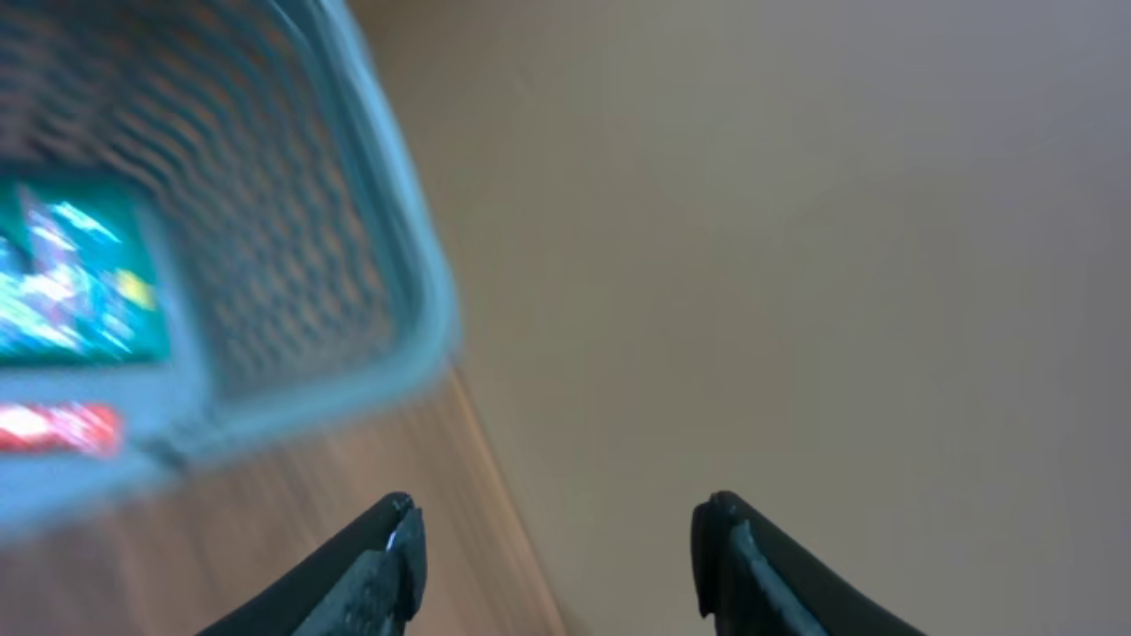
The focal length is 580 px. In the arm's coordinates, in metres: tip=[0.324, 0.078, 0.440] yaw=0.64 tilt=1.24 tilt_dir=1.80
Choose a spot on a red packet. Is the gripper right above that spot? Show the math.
Red packet: pixel (76, 426)
Where the gripper would land: left of the picture
Gap right in the picture ≈ -0.017 m (measured parallel to the ground, though from here the point appears right of the landing spot)
Gap up in the picture ≈ 0.123 m
Picture right, in the arm's axes = (cos(yaw), sin(yaw)) = (cos(0.64), sin(0.64)) = (0.802, 0.597)
Picture up, in the arm's axes = (-sin(yaw), cos(yaw)) = (-0.597, 0.802)
Move = gap right × picture right + gap up × picture up = -0.017 × (0.802, 0.597) + 0.123 × (-0.597, 0.802) = (-0.087, 0.088) m
New position = tip + move = (0.324, 0.078) + (-0.087, 0.088) = (0.237, 0.166) m
Distance to move = √((-0.087)² + 0.088²) = 0.124 m
Lined up (within 0.02 m)? 0.124 ≥ 0.02, so no
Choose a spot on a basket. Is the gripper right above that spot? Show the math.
Basket: pixel (205, 99)
Where the gripper would land: left of the picture
Gap right in the picture ≈ -0.054 m (measured parallel to the ground, though from here the point appears right of the landing spot)
Gap up in the picture ≈ 0.323 m
Picture right, in the arm's axes = (cos(yaw), sin(yaw)) = (cos(0.64), sin(0.64)) = (0.802, 0.597)
Picture up, in the arm's axes = (-sin(yaw), cos(yaw)) = (-0.597, 0.802)
Move = gap right × picture right + gap up × picture up = -0.054 × (0.802, 0.597) + 0.323 × (-0.597, 0.802) = (-0.236, 0.227) m
New position = tip + move = (0.324, 0.078) + (-0.236, 0.227) = (0.088, 0.305) m
Distance to move = √((-0.236)² + 0.227²) = 0.327 m
Lined up (within 0.02 m)? 0.327 ≥ 0.02, so no
